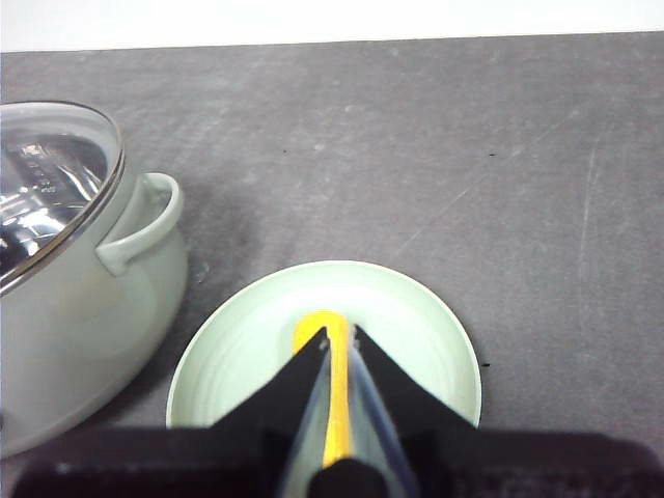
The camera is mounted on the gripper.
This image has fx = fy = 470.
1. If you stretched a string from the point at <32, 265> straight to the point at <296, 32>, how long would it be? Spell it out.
sixty-two centimetres
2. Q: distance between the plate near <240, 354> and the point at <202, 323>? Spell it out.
five centimetres
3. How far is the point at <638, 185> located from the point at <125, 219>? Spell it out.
forty-three centimetres
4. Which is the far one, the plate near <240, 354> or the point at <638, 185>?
the point at <638, 185>
